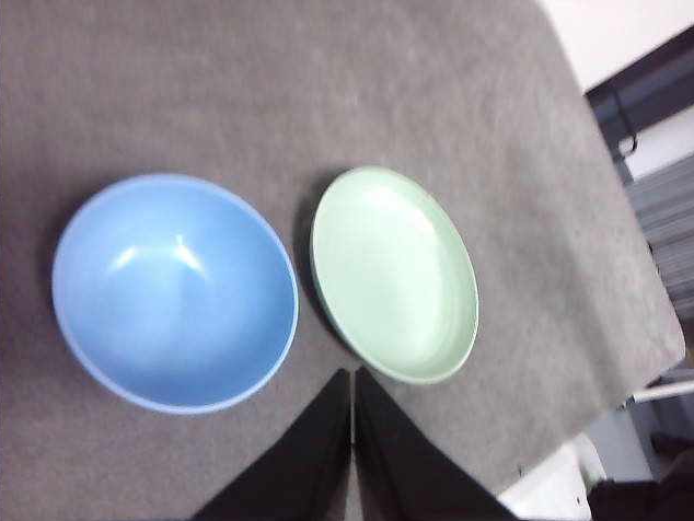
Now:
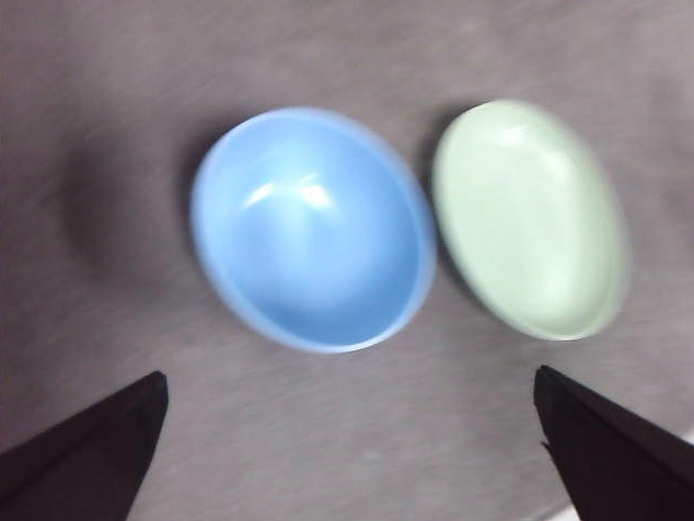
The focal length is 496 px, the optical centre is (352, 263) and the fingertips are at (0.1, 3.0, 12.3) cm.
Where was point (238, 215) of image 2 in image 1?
[100, 280]
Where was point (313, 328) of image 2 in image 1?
[177, 390]
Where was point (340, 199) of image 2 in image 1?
[212, 261]
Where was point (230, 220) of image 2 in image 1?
[92, 285]
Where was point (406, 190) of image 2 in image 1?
[280, 251]
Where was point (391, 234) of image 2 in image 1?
[264, 292]
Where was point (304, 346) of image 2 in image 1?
[165, 408]
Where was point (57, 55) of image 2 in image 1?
out of view
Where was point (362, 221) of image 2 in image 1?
[235, 281]
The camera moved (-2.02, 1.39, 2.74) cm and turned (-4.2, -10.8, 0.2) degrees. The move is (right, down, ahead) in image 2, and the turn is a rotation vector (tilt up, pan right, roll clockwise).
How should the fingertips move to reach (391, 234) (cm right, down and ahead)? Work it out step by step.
In image 1: (264, 292)
Lens distortion: small
Corrected for the turn = (264, 292) rotated by (4.2, 10.8, -0.2) degrees = (359, 255)
Shift in x = 359 - 391 = -32 px
Pixels from centre = 359 - 352 = 7 px
Depth = (focal length × move right - pixels from centre × move ahead) / shift = (496 × (-2.02) - 7 × 2.74) / (-32) = (-1001.92 - 19.18) / (-32) = -1021.1 / (-32) = 31.9 cm
Right of the camera = (x - centre x) × depth / focal length = (391 - 352) × 31.9 / 496 = 2.5 cm
Down from the camera = (y - centre y) × depth / focal length = (234 - 263) × 31.9 / 496 = -1.9 cm
From the fingertips = (right, down, depth) - fingertips = (2.5, -1.9, 31.9) - (0.1, 3.0, 12.3) = (2.4, -4.9, 19.6) cm
If I closed now, would that point be between the fingertips? no
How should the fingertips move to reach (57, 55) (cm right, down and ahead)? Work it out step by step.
In image 1: out of view, so can't triangulate
Estimated depth ≈ 27.7 cm
Right of the camera = (x - centre x) × depth / focal length = (57 - 352) × 27.7 / 496 = -16.5 cm
Down from the camera = (y - centre y) × depth / focal length = (55 - 263) × 27.7 / 496 = -11.6 cm
From the fingertips = (right, down, depth) - fingertips = (-16.5, -11.6, 27.7) - (0.1, 3.0, 12.3) = (-16.6, -14.6, 15.4) cm
If I closed now, would that point be between the fingertips? no
